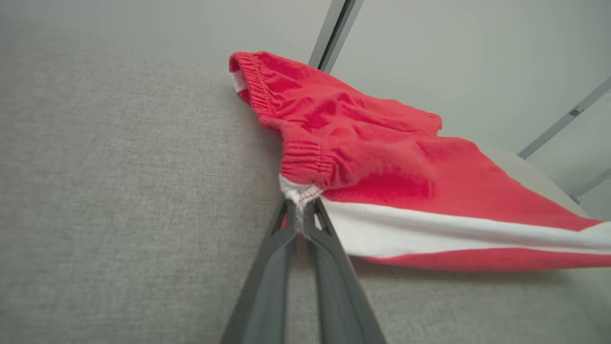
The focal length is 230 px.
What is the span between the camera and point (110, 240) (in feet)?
0.326

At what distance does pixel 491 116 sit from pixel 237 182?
1030 mm

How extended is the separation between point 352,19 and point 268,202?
57.5 cm

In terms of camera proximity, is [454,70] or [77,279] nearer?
[77,279]

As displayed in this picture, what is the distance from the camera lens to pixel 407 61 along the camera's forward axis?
63.5cm

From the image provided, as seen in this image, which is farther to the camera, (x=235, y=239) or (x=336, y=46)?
(x=336, y=46)

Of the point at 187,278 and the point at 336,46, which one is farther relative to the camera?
the point at 336,46

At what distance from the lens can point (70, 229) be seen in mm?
96

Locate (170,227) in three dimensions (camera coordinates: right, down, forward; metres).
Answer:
(-0.066, 0.022, 0.113)

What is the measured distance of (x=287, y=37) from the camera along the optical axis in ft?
1.794

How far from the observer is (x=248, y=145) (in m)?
0.175

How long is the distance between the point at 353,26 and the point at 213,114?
20.41 inches

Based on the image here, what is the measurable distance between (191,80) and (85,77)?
7.7 centimetres

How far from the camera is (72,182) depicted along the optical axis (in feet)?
0.360

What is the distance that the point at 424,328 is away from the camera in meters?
0.128

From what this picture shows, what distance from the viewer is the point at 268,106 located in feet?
0.622

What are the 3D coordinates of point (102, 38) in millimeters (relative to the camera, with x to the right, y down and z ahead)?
(-202, -144, 221)
